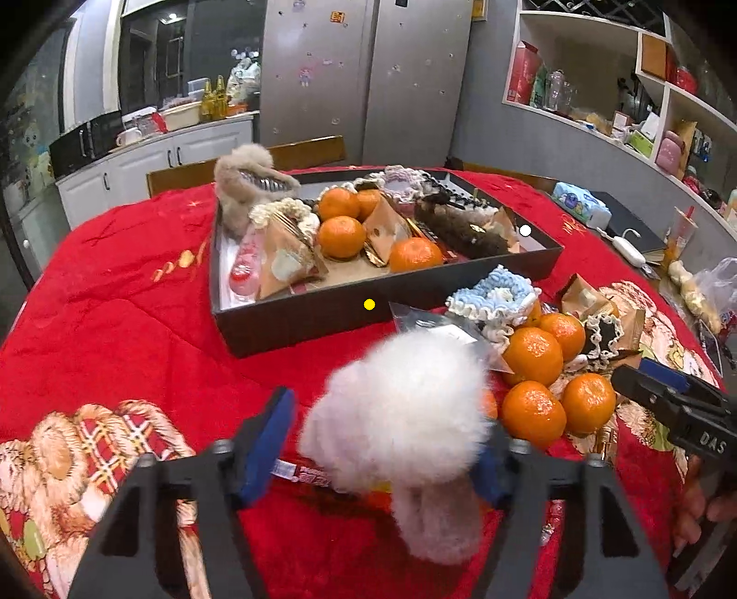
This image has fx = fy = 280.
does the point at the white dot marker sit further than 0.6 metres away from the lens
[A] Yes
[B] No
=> [B] No
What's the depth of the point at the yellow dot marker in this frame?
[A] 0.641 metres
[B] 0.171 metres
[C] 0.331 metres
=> [B] 0.171 metres
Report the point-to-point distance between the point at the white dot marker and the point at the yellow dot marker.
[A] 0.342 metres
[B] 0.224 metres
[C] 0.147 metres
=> [B] 0.224 metres
